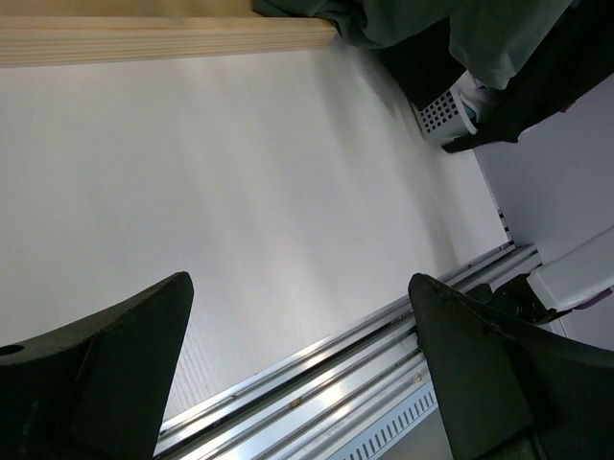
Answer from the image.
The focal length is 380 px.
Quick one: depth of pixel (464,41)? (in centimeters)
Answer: 39.1
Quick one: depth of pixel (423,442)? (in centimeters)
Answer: 51.2
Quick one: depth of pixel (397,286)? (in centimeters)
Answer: 55.5
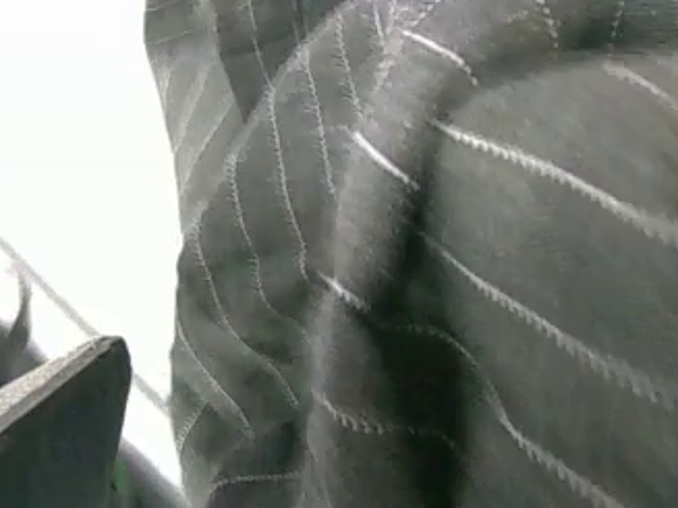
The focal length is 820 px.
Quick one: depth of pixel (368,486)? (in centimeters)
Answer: 7.7
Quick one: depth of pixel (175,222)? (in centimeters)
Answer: 29.8
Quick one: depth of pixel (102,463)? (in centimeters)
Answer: 13.7
